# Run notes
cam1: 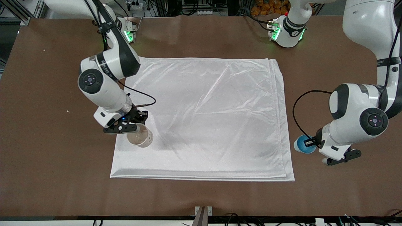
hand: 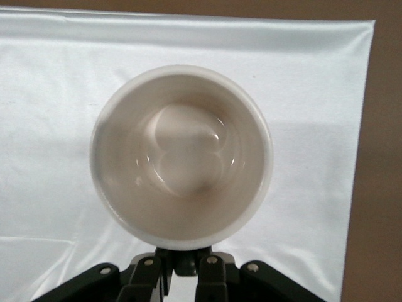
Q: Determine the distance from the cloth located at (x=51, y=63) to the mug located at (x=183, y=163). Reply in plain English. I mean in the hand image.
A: ~30.5 centimetres
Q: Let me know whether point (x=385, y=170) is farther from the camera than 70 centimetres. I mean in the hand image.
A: No.
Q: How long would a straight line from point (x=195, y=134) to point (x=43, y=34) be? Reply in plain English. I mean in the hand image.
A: roughly 32.7 centimetres
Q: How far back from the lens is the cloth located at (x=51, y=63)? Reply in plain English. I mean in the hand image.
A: Close to 36.5 centimetres.
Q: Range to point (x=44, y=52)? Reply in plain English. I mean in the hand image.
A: Roughly 36.5 centimetres.
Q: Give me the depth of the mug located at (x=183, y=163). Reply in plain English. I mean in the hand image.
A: Roughly 20.3 centimetres from the viewpoint.
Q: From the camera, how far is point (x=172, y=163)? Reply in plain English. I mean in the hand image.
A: It's 20.3 centimetres away.
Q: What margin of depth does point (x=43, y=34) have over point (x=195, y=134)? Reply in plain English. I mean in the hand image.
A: Point (x=43, y=34) is farther by 16.1 centimetres.
